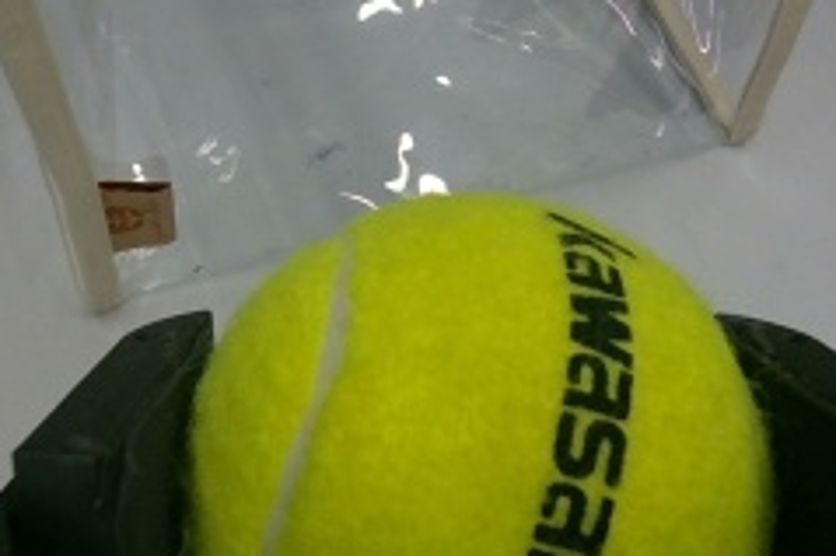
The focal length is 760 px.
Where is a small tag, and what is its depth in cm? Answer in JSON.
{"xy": [138, 201], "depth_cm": 19.3}
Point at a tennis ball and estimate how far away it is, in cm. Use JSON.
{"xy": [477, 477], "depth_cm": 6.5}
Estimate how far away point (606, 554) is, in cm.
6.6
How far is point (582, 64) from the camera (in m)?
0.302
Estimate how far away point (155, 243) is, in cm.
21.5
